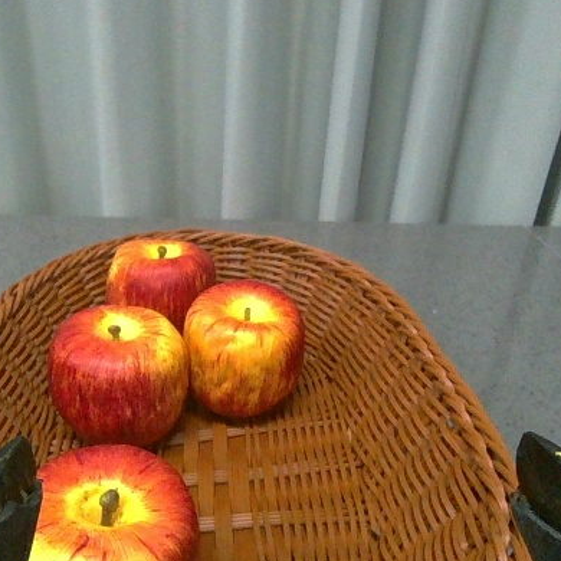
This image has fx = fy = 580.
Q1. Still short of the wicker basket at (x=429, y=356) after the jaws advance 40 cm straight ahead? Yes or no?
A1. No

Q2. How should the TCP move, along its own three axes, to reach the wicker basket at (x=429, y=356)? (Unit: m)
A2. It's 0.096 m to the right, 0.084 m down and 0.156 m forward.

